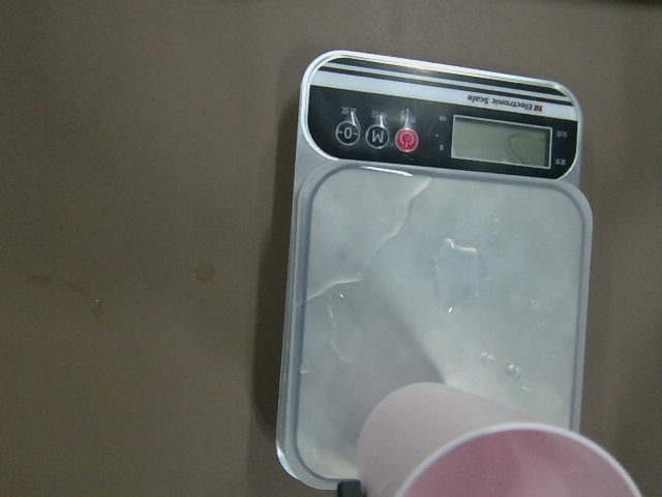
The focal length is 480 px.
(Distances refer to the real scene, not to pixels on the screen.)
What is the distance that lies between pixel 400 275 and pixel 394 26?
0.133 meters

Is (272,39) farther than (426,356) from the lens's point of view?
Yes

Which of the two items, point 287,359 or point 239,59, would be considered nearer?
point 287,359

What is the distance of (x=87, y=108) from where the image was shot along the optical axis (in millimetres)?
226

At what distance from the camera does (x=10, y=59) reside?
22.0 cm

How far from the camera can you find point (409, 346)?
21.6 cm

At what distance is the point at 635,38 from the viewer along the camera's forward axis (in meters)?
0.277

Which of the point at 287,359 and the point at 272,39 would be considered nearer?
the point at 287,359

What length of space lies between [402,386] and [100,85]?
19.8 centimetres

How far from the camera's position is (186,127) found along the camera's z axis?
0.767 feet

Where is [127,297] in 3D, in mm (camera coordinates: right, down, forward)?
(-98, 22, 231)

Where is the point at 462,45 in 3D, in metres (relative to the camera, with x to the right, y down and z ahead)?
(0.071, -0.111, 0.258)

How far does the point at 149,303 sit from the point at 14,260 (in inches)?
2.48

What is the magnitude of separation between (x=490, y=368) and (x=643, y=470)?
14.7 centimetres

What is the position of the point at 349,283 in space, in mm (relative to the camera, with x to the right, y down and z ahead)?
(8, 14, 212)

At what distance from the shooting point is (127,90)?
229mm

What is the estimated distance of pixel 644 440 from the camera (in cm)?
28.3

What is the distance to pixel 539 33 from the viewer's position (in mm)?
266

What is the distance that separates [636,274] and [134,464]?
291mm

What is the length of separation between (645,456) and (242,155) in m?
0.289

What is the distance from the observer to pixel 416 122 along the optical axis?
0.232m
